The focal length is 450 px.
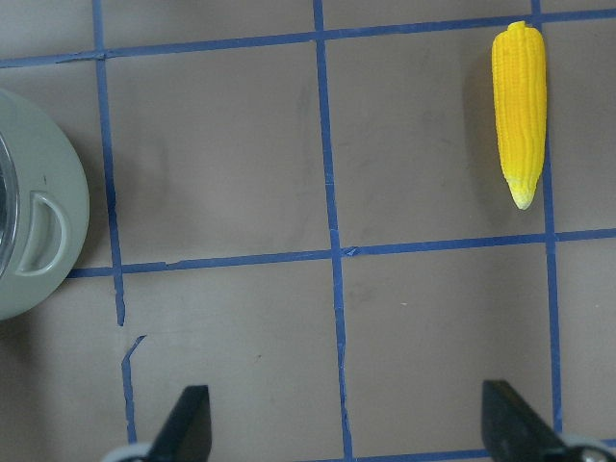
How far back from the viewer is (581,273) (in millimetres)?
496

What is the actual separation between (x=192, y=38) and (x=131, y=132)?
0.12 m

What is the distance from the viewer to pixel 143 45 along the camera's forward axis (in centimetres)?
48.6

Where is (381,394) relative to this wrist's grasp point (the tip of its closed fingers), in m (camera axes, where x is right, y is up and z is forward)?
(0.070, -0.125, 0.346)

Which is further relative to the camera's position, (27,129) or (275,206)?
(275,206)

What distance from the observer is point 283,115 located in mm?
489

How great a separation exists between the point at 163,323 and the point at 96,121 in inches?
9.28

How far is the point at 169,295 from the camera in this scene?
502 mm

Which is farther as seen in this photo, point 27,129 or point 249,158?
point 249,158

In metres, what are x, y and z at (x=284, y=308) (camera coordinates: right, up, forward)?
(-0.028, -0.085, 0.502)

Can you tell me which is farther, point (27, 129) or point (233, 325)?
point (233, 325)

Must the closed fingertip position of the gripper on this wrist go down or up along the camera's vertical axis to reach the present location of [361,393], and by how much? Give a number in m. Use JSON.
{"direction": "down", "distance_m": 0.124}

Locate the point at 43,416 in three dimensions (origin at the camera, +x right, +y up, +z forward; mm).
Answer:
(-305, -211, 511)

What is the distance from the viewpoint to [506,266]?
0.50 m

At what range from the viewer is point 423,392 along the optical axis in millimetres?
506

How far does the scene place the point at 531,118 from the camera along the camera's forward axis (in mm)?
445

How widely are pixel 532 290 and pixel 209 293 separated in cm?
36.1

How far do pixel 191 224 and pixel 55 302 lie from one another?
179 mm

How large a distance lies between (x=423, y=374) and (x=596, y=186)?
28.3cm

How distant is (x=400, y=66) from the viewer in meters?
0.48

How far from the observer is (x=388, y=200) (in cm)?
49.3

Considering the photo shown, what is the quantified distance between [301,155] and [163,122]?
0.513 feet

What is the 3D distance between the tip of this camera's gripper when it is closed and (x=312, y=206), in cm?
34.5

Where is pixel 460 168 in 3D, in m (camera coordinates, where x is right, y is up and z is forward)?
(0.166, 0.070, 0.491)

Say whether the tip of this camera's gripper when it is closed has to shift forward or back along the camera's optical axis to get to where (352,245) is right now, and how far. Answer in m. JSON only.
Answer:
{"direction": "forward", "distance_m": 0.336}
